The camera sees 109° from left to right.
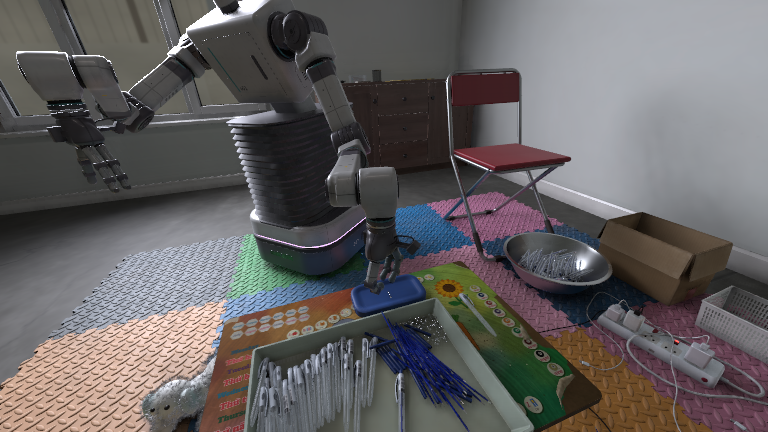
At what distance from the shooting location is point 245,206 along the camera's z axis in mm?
2068

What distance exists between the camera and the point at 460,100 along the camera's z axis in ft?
4.445

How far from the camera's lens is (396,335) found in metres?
0.537

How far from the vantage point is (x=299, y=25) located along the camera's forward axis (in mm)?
765

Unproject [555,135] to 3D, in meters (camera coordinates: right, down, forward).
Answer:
(1.157, -0.543, 1.873)

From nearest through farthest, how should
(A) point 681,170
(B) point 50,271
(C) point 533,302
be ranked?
1. (C) point 533,302
2. (A) point 681,170
3. (B) point 50,271

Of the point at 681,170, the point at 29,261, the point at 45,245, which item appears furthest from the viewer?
the point at 45,245

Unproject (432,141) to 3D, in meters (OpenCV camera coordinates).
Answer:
(0.447, -0.687, 2.559)

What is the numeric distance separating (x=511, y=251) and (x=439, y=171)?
1.540 metres

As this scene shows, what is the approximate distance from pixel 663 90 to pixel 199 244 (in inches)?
97.30

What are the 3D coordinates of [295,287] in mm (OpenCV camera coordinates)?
(-376, 304, 1180)

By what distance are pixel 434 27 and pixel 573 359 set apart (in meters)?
2.778

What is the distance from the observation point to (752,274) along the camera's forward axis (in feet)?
3.674

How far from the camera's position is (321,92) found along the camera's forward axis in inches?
32.09

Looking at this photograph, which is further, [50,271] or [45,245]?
[45,245]

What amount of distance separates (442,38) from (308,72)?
91.93 inches

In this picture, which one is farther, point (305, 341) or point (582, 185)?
point (582, 185)

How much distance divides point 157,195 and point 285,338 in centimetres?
256.4

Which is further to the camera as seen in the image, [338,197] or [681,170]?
[681,170]

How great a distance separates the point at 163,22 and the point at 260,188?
1983 mm

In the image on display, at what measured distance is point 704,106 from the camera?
1179 mm

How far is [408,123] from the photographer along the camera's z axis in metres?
2.422

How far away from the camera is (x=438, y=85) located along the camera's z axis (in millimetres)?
2372
